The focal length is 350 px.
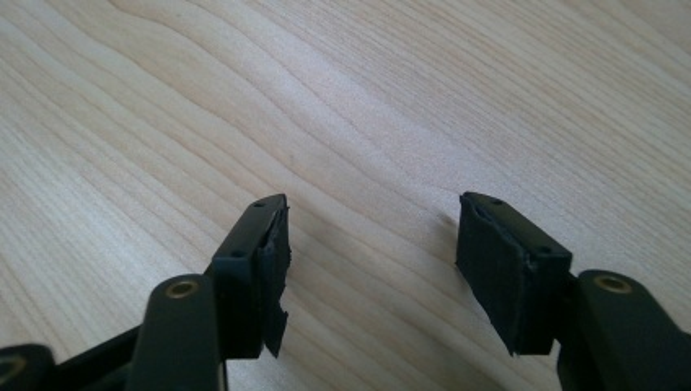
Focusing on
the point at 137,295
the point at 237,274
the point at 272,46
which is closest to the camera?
the point at 237,274

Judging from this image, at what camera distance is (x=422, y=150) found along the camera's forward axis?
0.118m

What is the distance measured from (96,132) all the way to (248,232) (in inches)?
3.45

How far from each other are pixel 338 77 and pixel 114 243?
9.3cm

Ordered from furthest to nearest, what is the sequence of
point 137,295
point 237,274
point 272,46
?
point 272,46 > point 137,295 > point 237,274

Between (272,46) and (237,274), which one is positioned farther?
(272,46)

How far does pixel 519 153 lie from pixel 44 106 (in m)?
0.167

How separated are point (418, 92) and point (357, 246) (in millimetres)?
58

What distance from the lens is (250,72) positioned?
0.127m

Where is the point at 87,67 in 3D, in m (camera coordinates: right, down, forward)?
(-0.095, -0.048, 0.130)

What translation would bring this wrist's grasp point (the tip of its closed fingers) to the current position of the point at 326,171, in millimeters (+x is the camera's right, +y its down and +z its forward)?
(-15, -16, 5)

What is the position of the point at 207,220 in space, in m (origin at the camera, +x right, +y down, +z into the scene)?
(-0.044, 0.008, 0.114)

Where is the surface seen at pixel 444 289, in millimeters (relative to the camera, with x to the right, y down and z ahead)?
(30, 28, 107)

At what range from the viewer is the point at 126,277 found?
0.361 ft

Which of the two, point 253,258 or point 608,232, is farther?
point 608,232

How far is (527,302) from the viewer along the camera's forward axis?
2.60 inches

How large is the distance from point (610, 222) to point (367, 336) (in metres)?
0.084

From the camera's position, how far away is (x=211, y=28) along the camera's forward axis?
0.436ft

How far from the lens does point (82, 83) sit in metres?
0.128

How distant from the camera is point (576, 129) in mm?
119

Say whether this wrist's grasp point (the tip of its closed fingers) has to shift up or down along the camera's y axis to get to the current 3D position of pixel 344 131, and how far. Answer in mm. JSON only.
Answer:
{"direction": "up", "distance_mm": 30}

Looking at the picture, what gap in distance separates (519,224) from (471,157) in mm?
47

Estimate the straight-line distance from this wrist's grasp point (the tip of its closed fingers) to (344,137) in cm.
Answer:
3.0

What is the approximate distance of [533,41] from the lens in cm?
12.8

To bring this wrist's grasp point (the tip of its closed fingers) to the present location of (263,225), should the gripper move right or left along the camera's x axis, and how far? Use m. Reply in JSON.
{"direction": "left", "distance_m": 0.027}

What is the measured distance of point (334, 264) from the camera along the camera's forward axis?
10.9 cm
